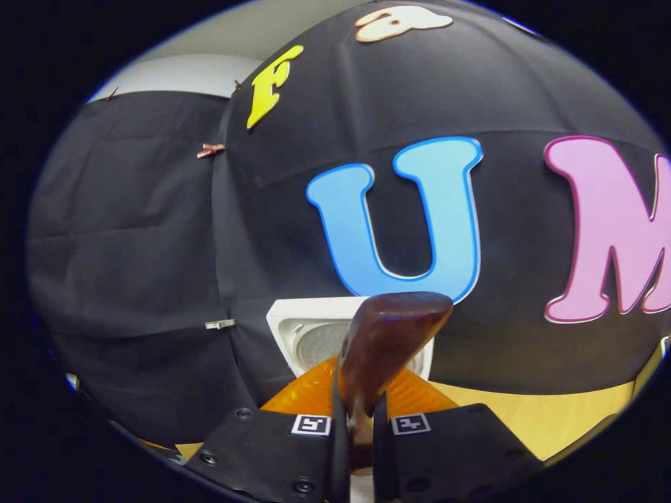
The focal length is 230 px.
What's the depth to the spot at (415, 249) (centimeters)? 33.9 centimetres
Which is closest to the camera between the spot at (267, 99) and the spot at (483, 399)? the spot at (483, 399)
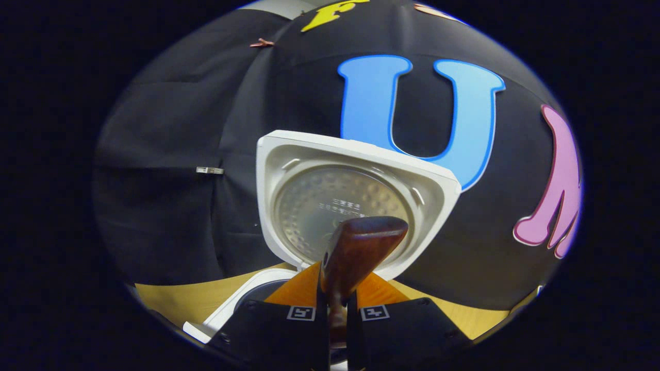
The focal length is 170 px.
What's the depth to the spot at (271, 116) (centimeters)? 44.1 centimetres
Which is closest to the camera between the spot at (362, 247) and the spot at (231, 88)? the spot at (362, 247)
